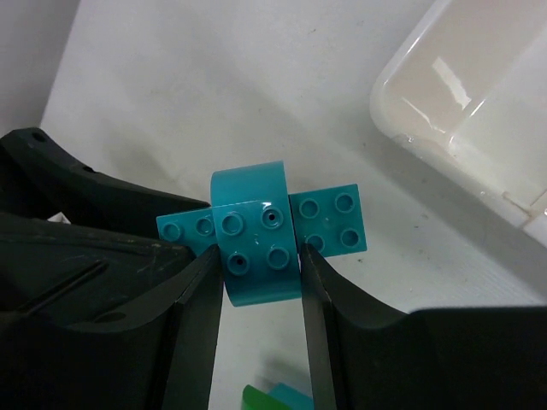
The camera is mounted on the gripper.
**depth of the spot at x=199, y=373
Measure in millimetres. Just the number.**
95

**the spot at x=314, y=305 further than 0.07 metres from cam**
yes

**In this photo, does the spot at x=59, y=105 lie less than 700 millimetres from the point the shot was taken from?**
yes

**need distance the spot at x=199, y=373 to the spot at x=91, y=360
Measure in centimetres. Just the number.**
5

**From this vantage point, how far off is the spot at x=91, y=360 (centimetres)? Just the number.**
5

